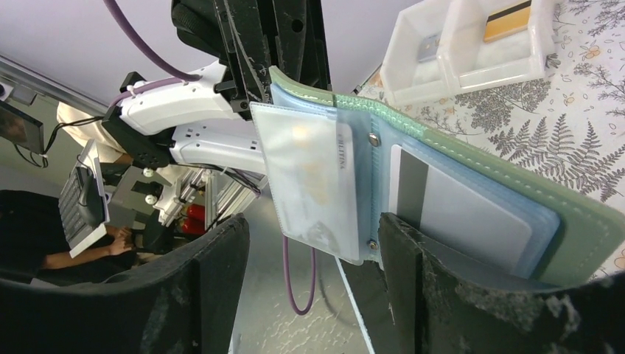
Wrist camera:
Question: Work out how far the surface at [214, 143] is from the camera's viewpoint. Use centimetres. A rough figure will do.
Answer: 50

Question: Report the depth value at the surface at [497, 115]. Use centimetres. A rough figure will do.
Answer: 45

Question: please estimate depth for the surface at [46, 117]
Use centimetres. A rough figure will do.
Answer: 66

Question: The surface at [589, 153] is how far from the camera (centimetres)? A rough figure will do.
Answer: 35

Question: Does the camera see the surface at [455, 287] from a shorter distance than the surface at [348, 130]?
Answer: Yes

Question: Report the point-to-point distance between the surface at [166, 95] and the surface at [46, 117]. Use centimetres. A rough figure will do.
Answer: 46

Question: Roughly how far is the surface at [455, 287] from the surface at [348, 130] in the actual scene (centimetres)? A rough figure will do.
Answer: 8

Question: How far into the scene is the surface at [166, 95], counting from the camera (centimetres)? A rough figure will do.
Answer: 40

